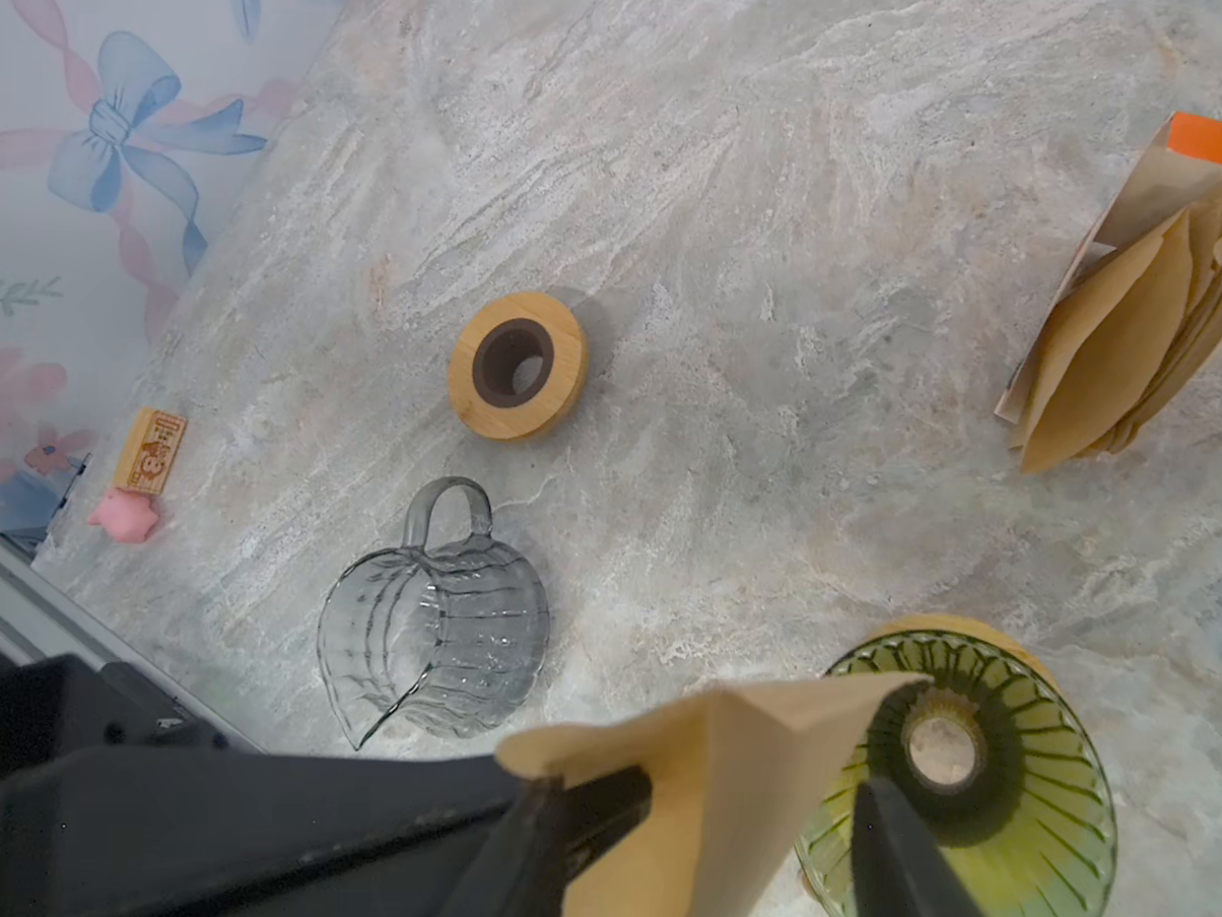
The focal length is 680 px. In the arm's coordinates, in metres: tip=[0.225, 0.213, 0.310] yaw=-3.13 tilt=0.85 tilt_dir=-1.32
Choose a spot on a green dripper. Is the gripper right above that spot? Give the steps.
Green dripper: pixel (1040, 822)
Where the gripper would land: (851, 723)
Gap right in the picture ~ 0.070 m
Gap up in the picture ~ -0.025 m
Picture right, in the arm's axes = (cos(yaw), sin(yaw)) = (cos(-3.13), sin(-3.13)) = (-1.000, -0.012)
Picture up, in the arm's axes = (-sin(yaw), cos(yaw)) = (0.012, -1.000)
Move = gap right * picture right + gap up * picture up = 0.070 * (-1.000, -0.012) + (-0.025) * (0.012, -1.000) = (-0.070, 0.024) m
New position = tip + move = (0.225, 0.213) + (-0.070, 0.024) = (0.155, 0.237) m
Distance to move = sqrt((-0.070)**2 + 0.024**2) = 0.074 m
Lined up (within 0.02 m)? 0.074 >= 0.02, so no
